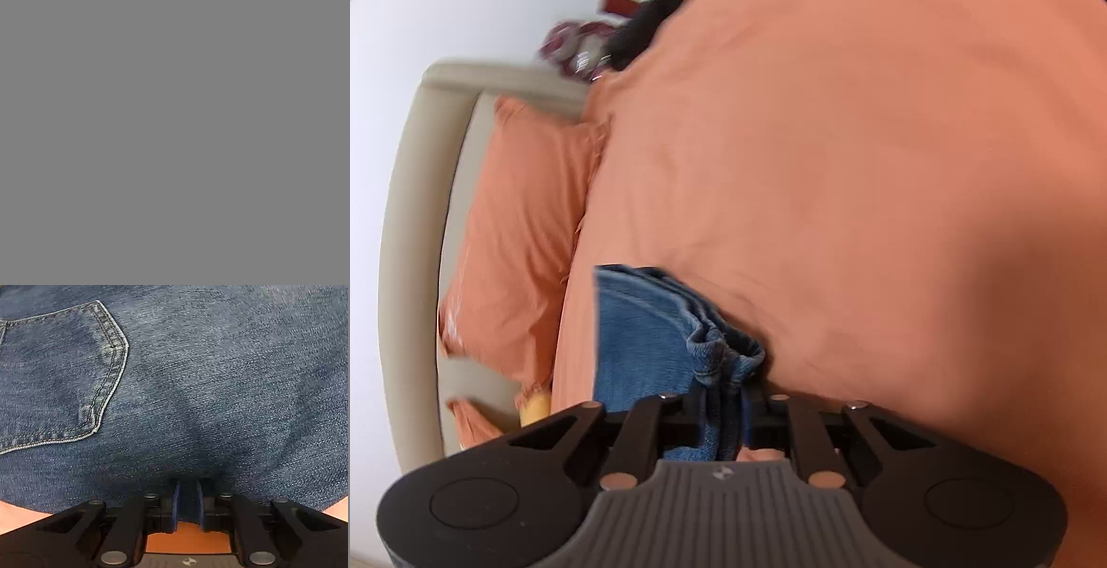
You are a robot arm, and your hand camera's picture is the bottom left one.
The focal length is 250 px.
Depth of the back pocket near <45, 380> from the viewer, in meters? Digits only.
0.162

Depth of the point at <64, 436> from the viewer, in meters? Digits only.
0.149

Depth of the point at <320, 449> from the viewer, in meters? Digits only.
0.125

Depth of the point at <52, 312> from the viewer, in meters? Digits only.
0.180

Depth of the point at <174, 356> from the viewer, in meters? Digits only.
0.148

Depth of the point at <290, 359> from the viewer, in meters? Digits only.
0.137

